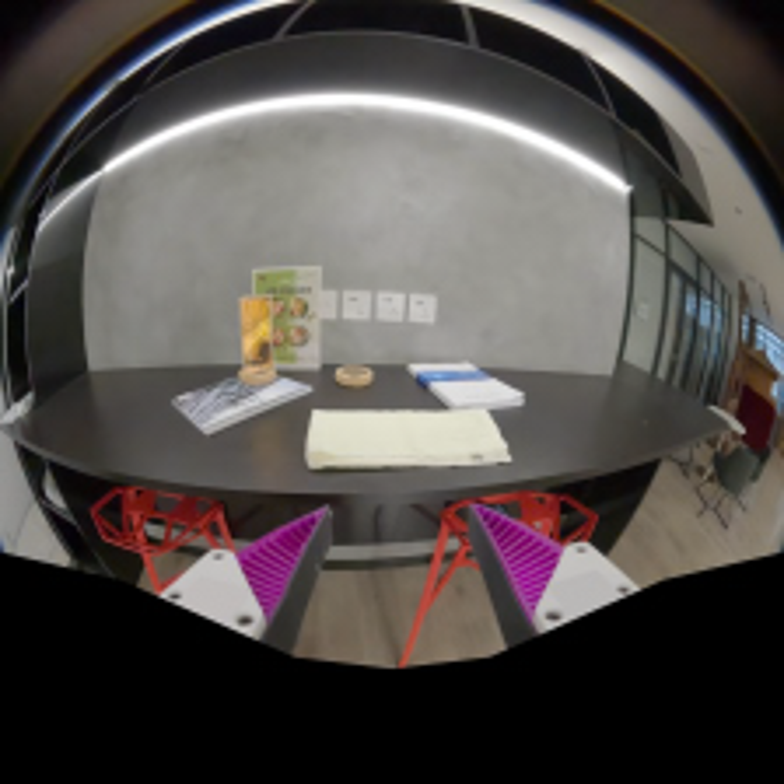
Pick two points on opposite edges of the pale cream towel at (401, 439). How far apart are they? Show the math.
Actual size ≈ 34.9 cm
Edge pixels: (309, 439), (502, 439)
Size in the image = 502 - 309 = 193 px
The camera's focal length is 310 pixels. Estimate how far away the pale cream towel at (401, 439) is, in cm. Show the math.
Depth = focal length * actual size / size in the image = 310 * 34.9 / 193 = 56.1 cm
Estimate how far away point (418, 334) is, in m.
0.97
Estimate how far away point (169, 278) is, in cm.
76.0
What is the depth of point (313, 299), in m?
0.82
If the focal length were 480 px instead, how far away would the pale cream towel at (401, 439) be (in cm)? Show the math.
Depth = focal length * actual size / size in the image = 480 * 34.9 / 193 = 86.8 cm
